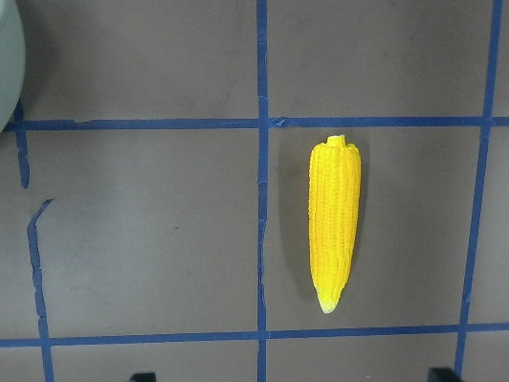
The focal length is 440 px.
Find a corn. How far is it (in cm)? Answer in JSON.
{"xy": [334, 159], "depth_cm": 42.2}
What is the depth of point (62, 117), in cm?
44.1
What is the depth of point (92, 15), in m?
0.420
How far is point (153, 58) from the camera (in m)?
0.433
